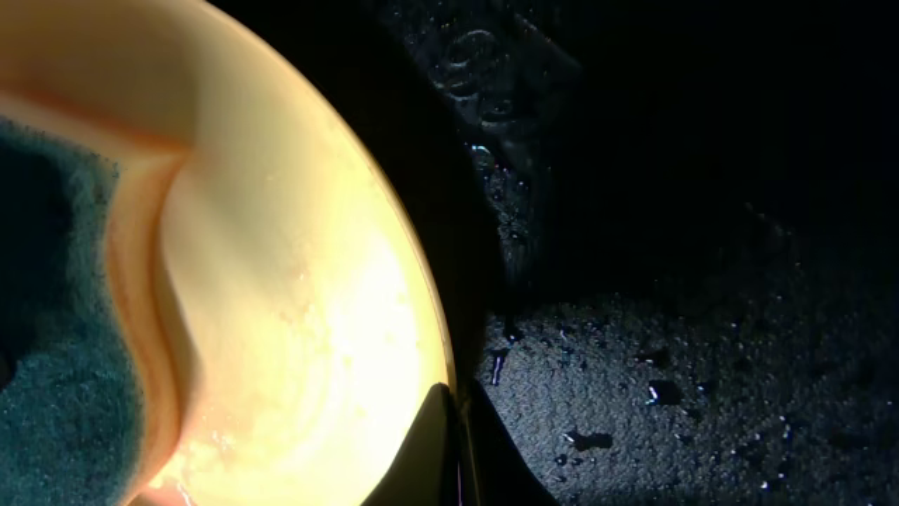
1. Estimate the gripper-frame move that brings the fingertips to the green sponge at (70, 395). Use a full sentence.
Using the gripper's own axes, the move from the fingertips to the green sponge at (70, 395) is 4.9 inches to the left, 1.4 inches down and 1.7 inches forward.
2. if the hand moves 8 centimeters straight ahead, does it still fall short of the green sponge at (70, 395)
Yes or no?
no
